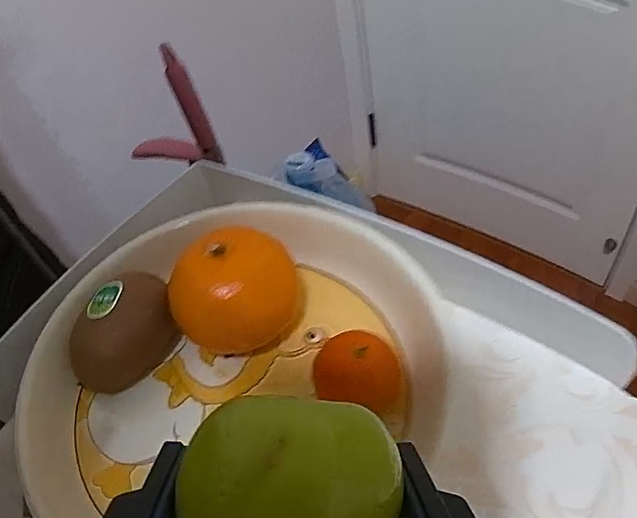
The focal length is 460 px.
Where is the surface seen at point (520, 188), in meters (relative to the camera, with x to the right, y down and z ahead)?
(0.528, -0.199, 1.108)

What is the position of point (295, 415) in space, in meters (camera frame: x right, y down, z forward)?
(-0.005, 0.032, 0.090)

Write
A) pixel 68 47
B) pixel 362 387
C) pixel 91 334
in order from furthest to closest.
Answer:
pixel 68 47 > pixel 91 334 > pixel 362 387

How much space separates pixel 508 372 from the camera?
19.2 cm

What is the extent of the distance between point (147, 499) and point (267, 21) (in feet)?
3.226

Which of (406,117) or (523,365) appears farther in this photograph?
(406,117)

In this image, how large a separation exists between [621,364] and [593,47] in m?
0.874

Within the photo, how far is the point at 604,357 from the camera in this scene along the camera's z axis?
0.565ft

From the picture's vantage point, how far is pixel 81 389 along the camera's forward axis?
0.668ft

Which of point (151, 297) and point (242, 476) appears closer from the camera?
point (242, 476)

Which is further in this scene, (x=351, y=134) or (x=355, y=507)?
(x=351, y=134)

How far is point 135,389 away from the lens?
20.3 cm

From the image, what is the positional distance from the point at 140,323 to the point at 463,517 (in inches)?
6.35

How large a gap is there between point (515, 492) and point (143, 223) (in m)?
0.241

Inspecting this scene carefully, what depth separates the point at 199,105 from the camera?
40.5cm

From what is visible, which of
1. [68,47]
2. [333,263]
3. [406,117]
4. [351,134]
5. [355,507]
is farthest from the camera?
[351,134]

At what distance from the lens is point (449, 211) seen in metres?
1.324

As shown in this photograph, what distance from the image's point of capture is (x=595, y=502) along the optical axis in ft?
0.472

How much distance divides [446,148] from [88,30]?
2.988 feet

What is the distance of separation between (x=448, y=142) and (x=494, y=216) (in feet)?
0.814

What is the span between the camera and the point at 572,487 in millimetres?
151

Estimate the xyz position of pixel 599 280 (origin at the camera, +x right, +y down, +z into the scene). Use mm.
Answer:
(790, 28, 1109)

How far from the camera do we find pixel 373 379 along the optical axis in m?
0.166
